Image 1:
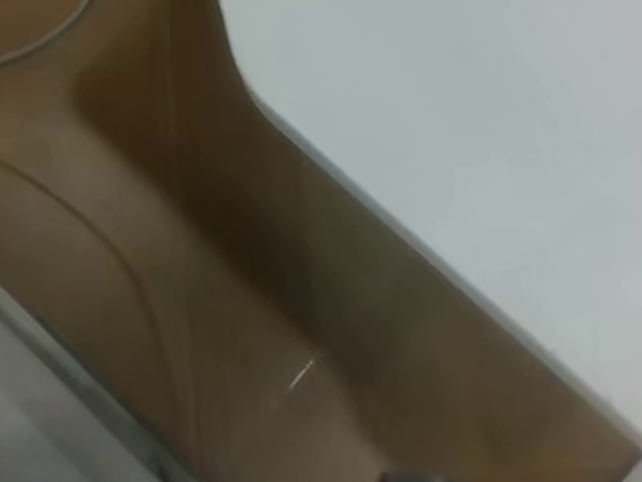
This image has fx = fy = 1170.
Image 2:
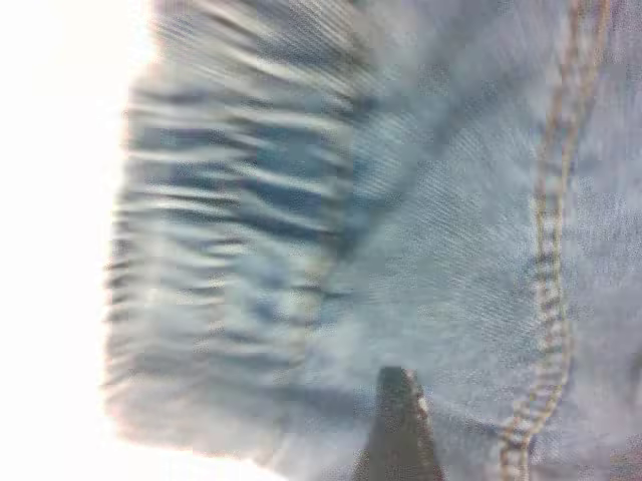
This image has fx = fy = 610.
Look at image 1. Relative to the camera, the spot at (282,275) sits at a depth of 1.438 metres.
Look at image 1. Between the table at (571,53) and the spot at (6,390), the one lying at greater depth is the spot at (6,390).
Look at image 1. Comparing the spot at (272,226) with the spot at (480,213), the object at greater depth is the spot at (272,226).
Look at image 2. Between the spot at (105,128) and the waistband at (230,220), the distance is 0.050 metres.
